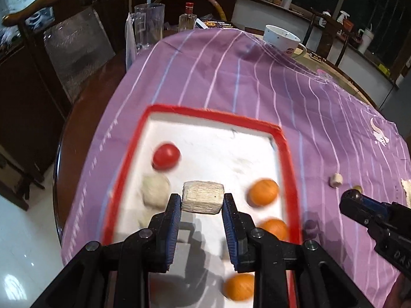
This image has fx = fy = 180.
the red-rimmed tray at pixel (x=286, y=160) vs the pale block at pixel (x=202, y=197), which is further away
The red-rimmed tray sits farther back.
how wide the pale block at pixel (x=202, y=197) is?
The pale block at pixel (x=202, y=197): about 1.1 inches.
